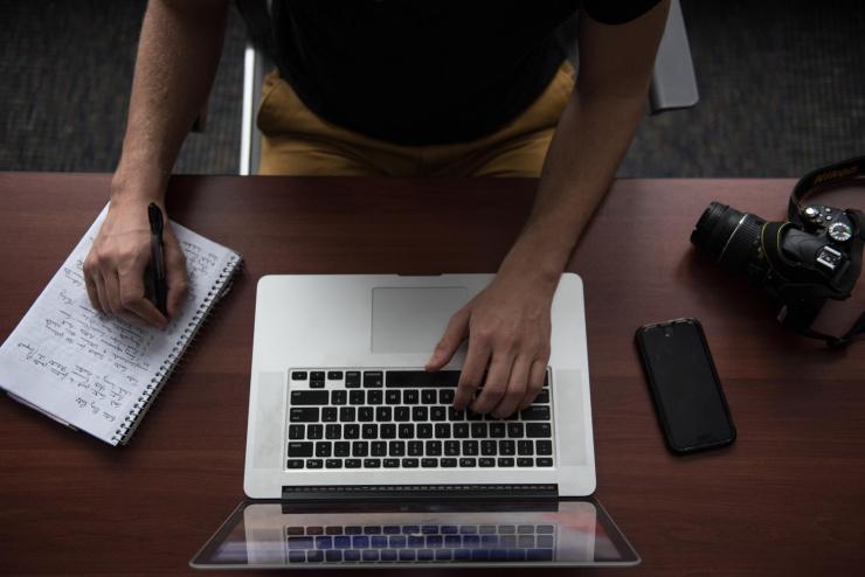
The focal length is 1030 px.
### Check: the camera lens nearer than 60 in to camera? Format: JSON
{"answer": true}

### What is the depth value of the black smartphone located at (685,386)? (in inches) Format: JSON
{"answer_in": 43.3}

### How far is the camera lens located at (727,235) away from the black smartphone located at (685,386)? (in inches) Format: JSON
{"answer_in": 6.7}

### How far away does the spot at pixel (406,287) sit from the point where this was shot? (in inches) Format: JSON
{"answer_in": 44.8}

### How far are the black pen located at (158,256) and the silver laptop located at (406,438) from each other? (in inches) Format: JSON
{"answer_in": 12.9}

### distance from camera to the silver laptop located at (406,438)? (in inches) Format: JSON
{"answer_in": 42.4}

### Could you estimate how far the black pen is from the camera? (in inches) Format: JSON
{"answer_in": 43.4}

